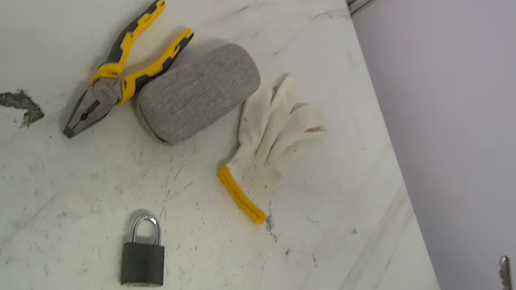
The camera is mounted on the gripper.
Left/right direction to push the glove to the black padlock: left.
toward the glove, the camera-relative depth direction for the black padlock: farther
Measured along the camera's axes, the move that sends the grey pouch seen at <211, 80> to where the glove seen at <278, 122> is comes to 0.07 m right, 0.04 m down and 0.09 m forward.
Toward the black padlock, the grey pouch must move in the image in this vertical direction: down.
